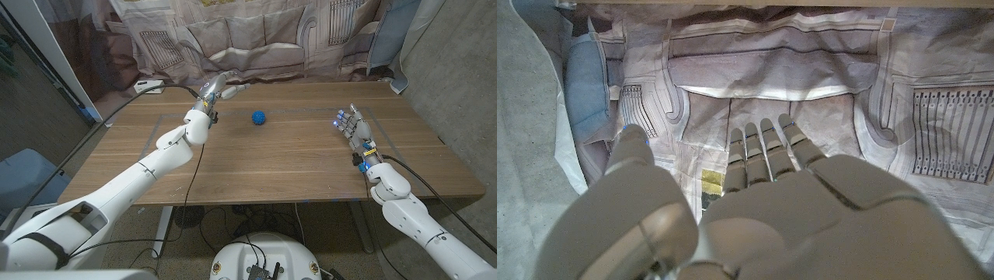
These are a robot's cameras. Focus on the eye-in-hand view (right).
Compared with the spot at pixel column 842, row 124, is the spot at pixel column 537, row 31 farther from the camera? Return a boolean.
=> true
How far away does the printed fabric backdrop located at column 777, row 70 sit from the point where this was shot, in centimetres? Just the number.
=> 46
Quick one: the spot at pixel column 888, row 162 or the spot at pixel column 820, row 147, which is farther out from the camera?
=> spot at pixel column 820, row 147
I'd like the distance from the camera to the spot at pixel column 820, row 101. In centimetres, please. Just the number.
=> 46
Find the depth of the spot at pixel column 675, row 122. In centimetres, please. Just the number.
=> 62
